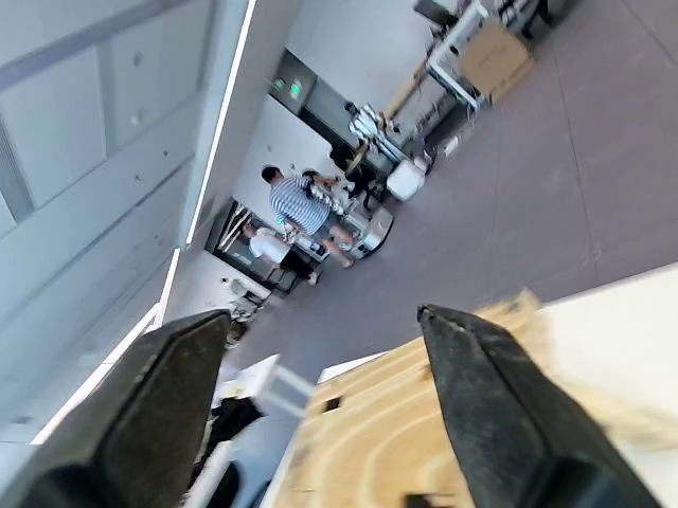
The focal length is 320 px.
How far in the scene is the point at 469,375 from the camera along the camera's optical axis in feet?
0.23

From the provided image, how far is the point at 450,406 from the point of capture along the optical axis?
0.08 meters

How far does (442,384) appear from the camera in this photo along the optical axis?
8.5 cm

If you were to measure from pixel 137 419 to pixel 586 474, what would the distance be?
0.08 meters

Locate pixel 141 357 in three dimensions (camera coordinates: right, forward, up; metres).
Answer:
(-0.040, 0.068, -0.016)

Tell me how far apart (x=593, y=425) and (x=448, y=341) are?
31 mm

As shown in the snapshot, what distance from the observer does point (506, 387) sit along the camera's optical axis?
0.200 ft

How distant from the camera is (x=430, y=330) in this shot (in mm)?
93

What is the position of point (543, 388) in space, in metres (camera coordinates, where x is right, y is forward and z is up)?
(0.040, 0.061, -0.020)

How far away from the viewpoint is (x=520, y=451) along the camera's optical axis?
0.192ft

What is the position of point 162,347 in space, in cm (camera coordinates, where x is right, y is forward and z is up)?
(-3.6, 6.8, -1.4)

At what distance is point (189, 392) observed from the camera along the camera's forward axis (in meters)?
0.07

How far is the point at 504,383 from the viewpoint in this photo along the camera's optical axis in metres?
0.06

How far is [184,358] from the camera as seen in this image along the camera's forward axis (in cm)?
7.1

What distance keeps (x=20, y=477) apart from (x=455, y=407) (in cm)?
8.2
